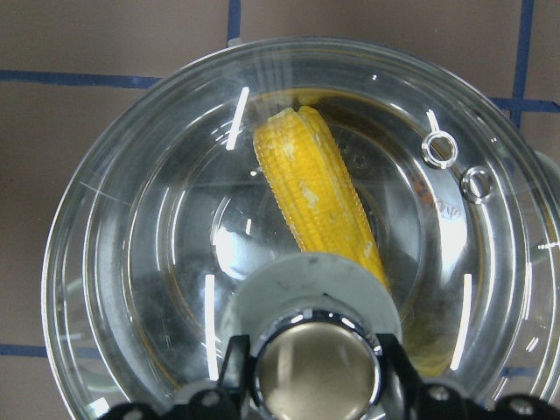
distance camera point <228, 393>
11.6 centimeters

Is point <23, 388> at a shallower depth than point <458, 362>?
no

farther from camera: point <298, 177> or point <95, 241>?
point <298, 177>

farther from camera: point <518, 313> or point <351, 390>?
point <518, 313>

